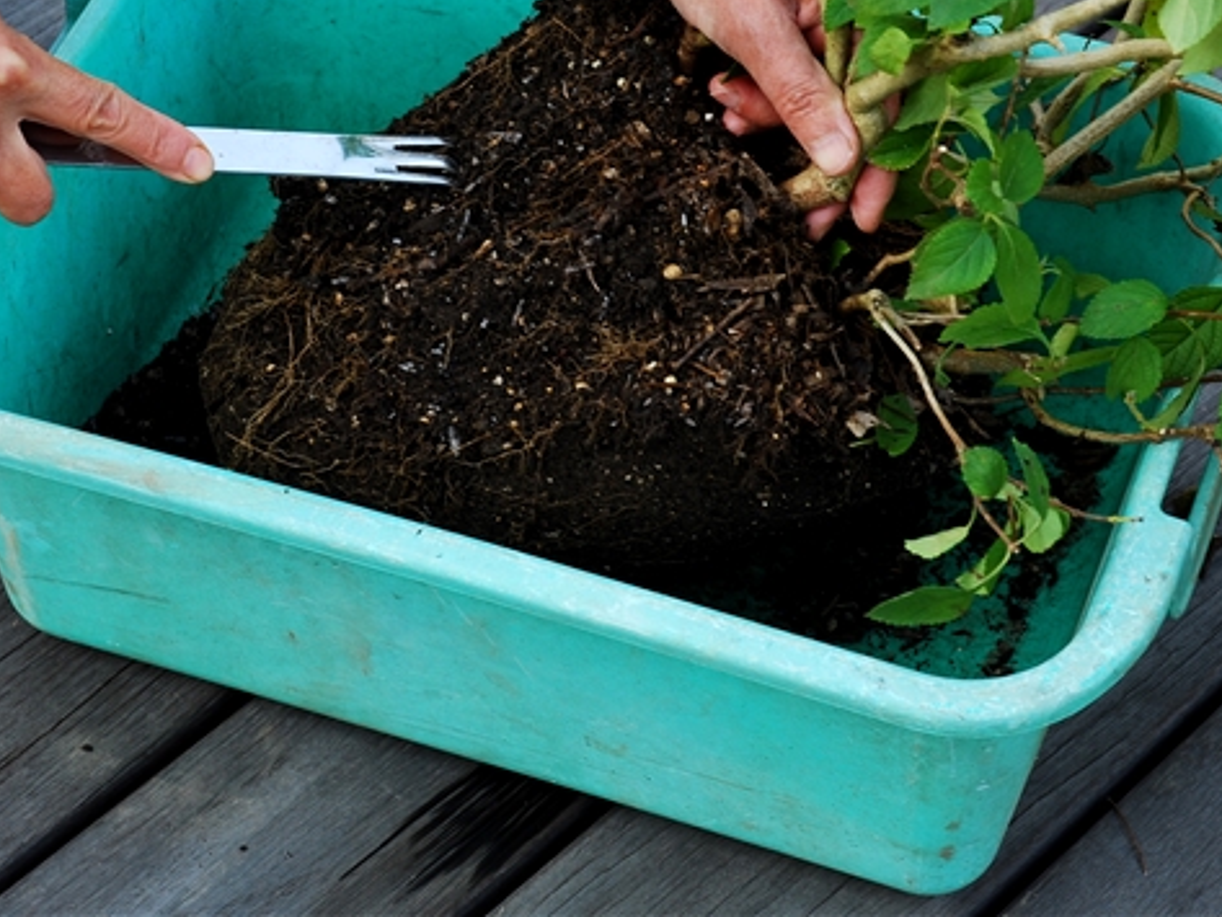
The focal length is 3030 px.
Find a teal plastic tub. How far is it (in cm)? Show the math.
Pixel: (383, 585)
Edge pixels: (63, 171), (1014, 802)
Apparent span = sqrt((1014 - 63)^2 + (802 - 171)^2) = 1141 px
Actual span: about 40.5 cm
Depth = focal length * actual span / apparent span = 3030 * 40.5 / 1141 = 107.6 cm
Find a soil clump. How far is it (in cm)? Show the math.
Pixel: (564, 319)
Edge pixels: (233, 272), (910, 375)
Apparent span = sqrt((910 - 233)^2 + (375 - 272)^2) = 685 px
Actual span: about 24.0 cm
Depth = focal length * actual span / apparent span = 3030 * 24.0 / 685 = 106.2 cm
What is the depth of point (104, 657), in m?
1.159
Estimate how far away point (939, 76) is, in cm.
98.9
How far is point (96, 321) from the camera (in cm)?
116.8
